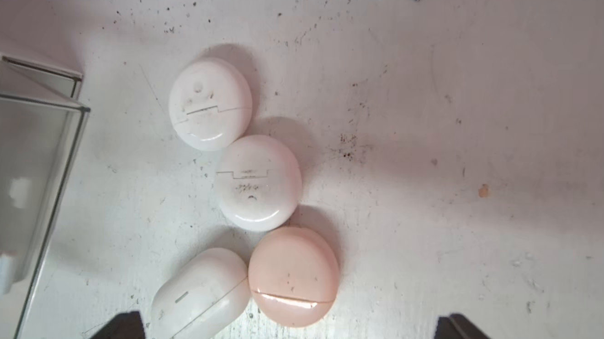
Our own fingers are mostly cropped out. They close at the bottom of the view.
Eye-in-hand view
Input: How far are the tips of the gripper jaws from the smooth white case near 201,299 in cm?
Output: 9.2 cm
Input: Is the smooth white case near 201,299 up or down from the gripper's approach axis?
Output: down
